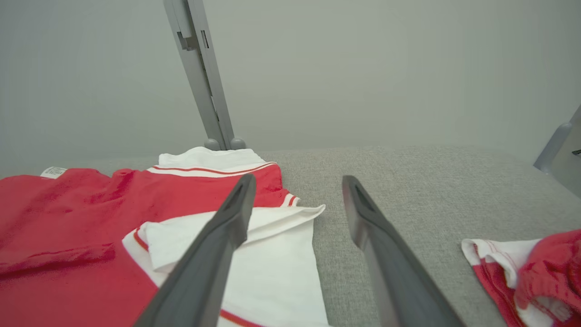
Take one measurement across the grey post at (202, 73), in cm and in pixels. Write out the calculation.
Actual size: about 7.9 cm
Opposite edges: (187, 77), (218, 69)
Size in pixels = sqrt((218 - 187)^2 + (77 - 69)^2) = 32 px
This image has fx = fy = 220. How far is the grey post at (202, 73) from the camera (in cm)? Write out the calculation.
Distance from the camera = focal length * actual size / size in pixels = 220 * 7.9 / 32 = 54.3 cm
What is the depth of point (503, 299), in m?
0.139
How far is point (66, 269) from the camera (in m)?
0.158
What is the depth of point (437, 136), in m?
0.594
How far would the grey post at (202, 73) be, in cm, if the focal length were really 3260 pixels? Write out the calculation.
Distance from the camera = focal length * actual size / size in pixels = 3260 * 7.9 / 32 = 804.8 cm
